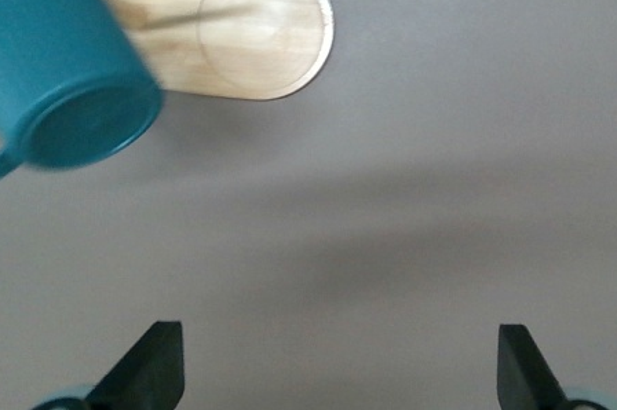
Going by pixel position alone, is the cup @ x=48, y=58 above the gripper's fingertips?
Yes.
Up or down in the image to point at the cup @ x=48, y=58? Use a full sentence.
As shown by the wrist cam, the gripper reaches the cup @ x=48, y=58 in aim by moving up.
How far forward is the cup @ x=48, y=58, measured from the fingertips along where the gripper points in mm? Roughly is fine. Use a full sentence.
The axial distance from the jaws to the cup @ x=48, y=58 is 88 millimetres.
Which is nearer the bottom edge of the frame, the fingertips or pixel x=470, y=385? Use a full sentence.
Pixel x=470, y=385 is nearer the bottom of the frame than the fingertips.
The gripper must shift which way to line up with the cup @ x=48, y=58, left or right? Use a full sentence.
Relative to my fingers, the cup @ x=48, y=58 is on my left.
